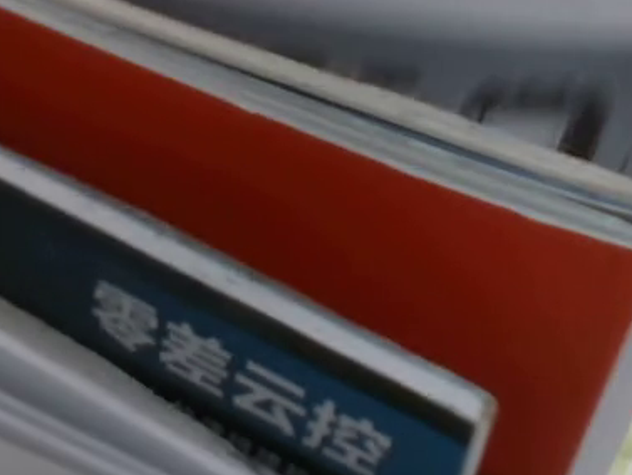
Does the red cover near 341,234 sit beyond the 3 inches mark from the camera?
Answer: Yes
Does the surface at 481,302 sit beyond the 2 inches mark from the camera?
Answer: Yes
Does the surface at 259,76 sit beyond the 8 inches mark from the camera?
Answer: No
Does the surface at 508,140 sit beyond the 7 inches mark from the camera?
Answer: No
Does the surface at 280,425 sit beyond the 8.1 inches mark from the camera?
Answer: No
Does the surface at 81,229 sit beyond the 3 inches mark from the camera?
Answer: Yes
